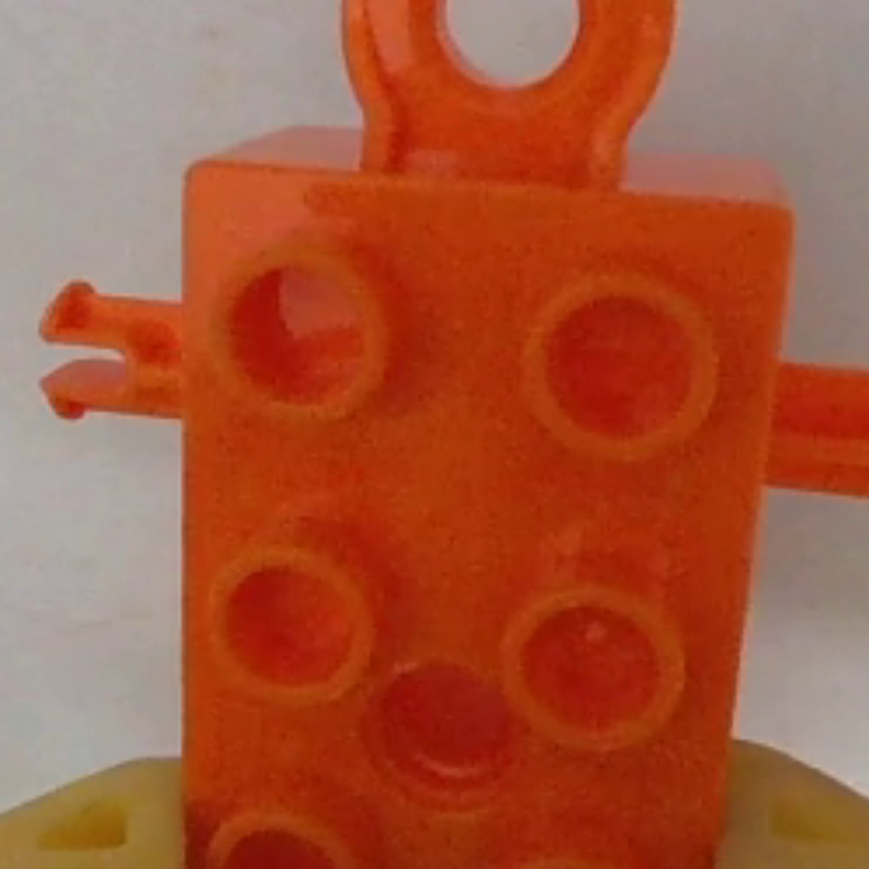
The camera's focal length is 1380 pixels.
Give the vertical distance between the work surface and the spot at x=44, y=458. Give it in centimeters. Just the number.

0.0

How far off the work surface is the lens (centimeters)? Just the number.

12.2

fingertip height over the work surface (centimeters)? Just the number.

3.7

